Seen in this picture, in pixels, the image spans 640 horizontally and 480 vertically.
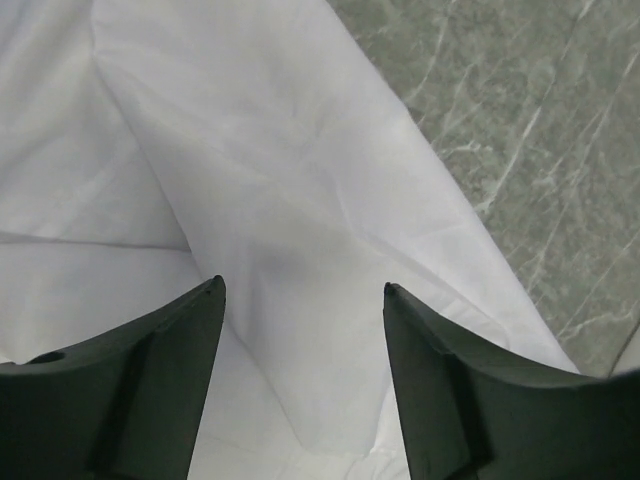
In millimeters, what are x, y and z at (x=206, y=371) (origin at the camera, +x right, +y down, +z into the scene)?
(-37, 43, 129)

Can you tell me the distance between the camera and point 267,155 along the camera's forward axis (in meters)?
0.223

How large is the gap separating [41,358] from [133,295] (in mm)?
137

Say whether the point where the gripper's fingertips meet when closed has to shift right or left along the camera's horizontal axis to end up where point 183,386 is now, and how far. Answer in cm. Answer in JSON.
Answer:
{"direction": "left", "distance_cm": 3.1}

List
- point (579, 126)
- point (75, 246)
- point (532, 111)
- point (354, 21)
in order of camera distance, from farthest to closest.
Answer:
point (579, 126) → point (532, 111) → point (354, 21) → point (75, 246)

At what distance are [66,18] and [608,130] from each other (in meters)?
0.463

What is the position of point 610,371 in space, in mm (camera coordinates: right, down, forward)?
(421, 186, 558)

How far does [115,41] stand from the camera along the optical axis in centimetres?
17.4

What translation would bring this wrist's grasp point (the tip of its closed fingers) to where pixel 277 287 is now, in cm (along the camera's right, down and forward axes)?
(-2.0, 1.1, 9.8)

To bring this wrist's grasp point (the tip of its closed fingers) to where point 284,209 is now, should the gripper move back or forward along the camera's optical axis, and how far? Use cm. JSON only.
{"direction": "forward", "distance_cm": 8.4}

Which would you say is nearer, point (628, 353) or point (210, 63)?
point (210, 63)

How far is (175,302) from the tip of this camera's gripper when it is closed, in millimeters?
49

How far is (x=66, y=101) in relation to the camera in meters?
0.171

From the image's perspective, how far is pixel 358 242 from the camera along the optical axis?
10.44 inches

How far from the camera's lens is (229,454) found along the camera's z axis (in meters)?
0.264

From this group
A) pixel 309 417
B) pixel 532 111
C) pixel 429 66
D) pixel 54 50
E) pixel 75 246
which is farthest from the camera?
pixel 532 111

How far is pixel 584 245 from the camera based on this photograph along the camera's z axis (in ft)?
1.406

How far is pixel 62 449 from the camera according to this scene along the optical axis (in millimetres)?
61

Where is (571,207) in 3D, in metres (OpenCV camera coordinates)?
(0.259, -0.036, 0.396)

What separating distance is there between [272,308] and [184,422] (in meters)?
0.141

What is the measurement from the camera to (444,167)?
0.957 ft

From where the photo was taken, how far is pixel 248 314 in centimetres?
24.1

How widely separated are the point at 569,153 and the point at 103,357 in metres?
0.421

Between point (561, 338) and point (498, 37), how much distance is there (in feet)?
1.150

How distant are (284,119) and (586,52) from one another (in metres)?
0.301

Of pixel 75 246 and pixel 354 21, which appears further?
pixel 354 21

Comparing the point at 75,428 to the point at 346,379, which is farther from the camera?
the point at 346,379
